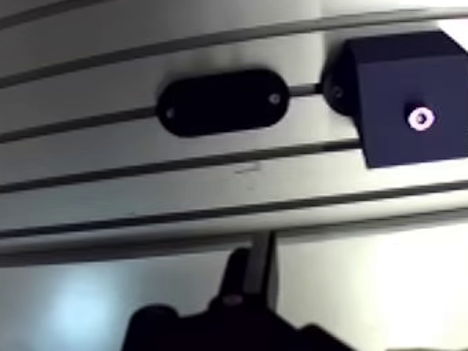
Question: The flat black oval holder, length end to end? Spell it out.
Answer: Eleven centimetres

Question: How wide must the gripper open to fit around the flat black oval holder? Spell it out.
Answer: Five centimetres

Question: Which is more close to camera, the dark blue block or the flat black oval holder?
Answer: The dark blue block

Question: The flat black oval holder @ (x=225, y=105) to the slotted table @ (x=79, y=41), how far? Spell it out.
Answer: Thirteen centimetres

